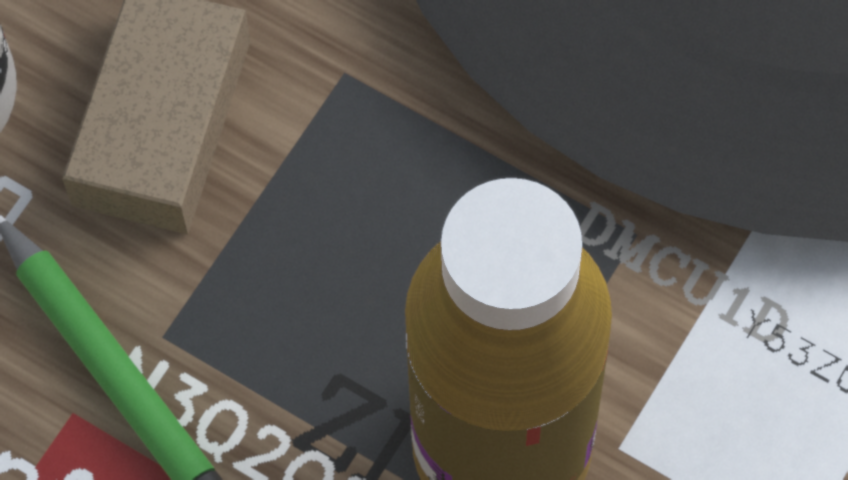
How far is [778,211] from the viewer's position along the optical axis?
70.4 cm

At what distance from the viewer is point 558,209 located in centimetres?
57.0

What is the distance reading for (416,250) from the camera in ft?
2.361

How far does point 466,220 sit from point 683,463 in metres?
0.153

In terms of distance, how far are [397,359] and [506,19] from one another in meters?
0.099

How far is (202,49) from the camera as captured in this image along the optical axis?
2.362 feet

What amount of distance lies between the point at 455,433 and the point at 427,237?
0.352 ft

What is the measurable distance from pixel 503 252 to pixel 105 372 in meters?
0.168

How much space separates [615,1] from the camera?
74.0cm

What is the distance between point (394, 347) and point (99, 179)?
9.0cm

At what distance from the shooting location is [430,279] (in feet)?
1.950

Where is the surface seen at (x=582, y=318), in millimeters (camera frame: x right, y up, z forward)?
(35, -17, 590)

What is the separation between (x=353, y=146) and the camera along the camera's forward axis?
73.1 cm

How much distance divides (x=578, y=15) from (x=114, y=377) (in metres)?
0.162

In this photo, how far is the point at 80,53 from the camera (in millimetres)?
743

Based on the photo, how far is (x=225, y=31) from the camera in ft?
2.368

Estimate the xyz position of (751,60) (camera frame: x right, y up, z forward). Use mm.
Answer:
(90, 50, 735)

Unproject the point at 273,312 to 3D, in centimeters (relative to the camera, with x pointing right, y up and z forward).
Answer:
(-4.0, -1.9, 71.4)
